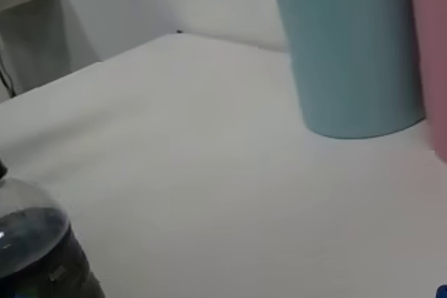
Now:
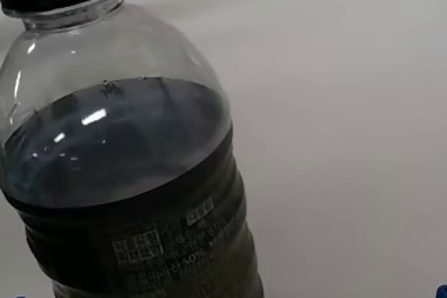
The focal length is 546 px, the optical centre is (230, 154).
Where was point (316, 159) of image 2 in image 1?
[169, 232]
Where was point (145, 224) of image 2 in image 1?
[28, 283]
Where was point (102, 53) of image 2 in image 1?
out of view
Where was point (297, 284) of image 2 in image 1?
out of view
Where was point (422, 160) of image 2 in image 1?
[236, 222]
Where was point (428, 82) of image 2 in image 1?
[249, 164]
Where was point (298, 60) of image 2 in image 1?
[165, 160]
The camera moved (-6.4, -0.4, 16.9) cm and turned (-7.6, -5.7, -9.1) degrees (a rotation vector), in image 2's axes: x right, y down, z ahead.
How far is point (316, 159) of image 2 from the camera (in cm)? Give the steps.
Same point in image 1: (169, 232)
Lens distortion: small
With the camera's turn undone = (169, 232) rotated by (7.6, 5.7, 9.1) degrees = (218, 153)
Disparity in x = 218 - 316 = -98 px
Pixels from centre = 218 - 230 = -12 px
Depth = (focal length × move right - pixels from centre × move ahead) / disparity = (546 × (-6.4) - (-12) × 16.9) / (-98) = (-3494.4 - (-202.8)) / (-98) = -3291.6 / (-98) = 33.6 cm
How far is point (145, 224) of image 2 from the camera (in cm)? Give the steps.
Same point in image 1: (28, 283)
Lens distortion: small
With the camera's turn undone = (28, 283) rotated by (7.6, 5.7, 9.1) degrees = (79, 178)
Disparity in x = 79 - 145 = -66 px
Pixels from centre = 79 - 230 = -151 px
Depth = (focal length × move right - pixels from centre × move ahead) / disparity = (546 × (-6.4) - (-151) × 16.9) / (-66) = (-3494.4 - (-2551.9)) / (-66) = -942.5 / (-66) = 14.3 cm
